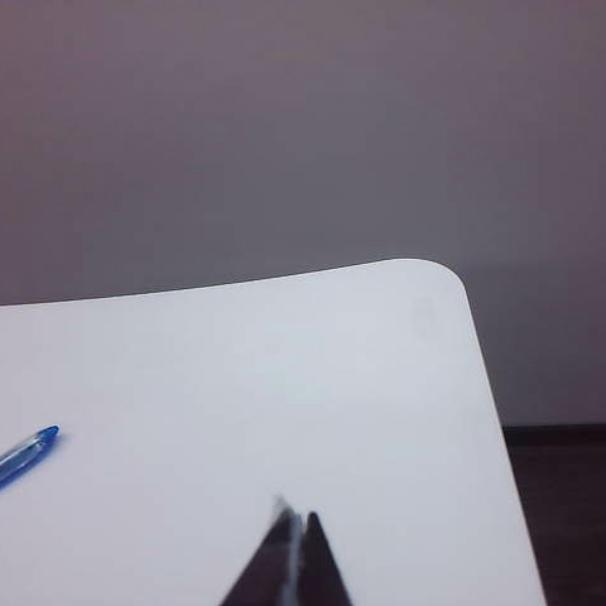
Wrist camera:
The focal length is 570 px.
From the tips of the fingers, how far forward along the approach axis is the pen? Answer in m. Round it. about 0.18 m
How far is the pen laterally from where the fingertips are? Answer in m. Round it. left by 0.20 m
